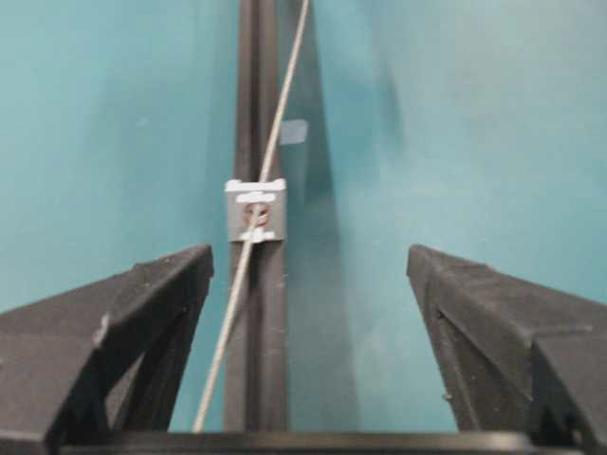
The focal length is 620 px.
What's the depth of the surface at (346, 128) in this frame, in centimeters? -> I'd estimate 32.7 centimeters.
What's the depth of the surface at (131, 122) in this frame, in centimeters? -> I'd estimate 31.7 centimeters.
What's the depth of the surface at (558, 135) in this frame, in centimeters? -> I'd estimate 33.5 centimeters.
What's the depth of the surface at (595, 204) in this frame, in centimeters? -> I'd estimate 30.3 centimeters.
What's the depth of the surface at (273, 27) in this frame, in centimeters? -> I'd estimate 31.7 centimeters.
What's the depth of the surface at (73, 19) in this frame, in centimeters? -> I'd estimate 37.5 centimeters.
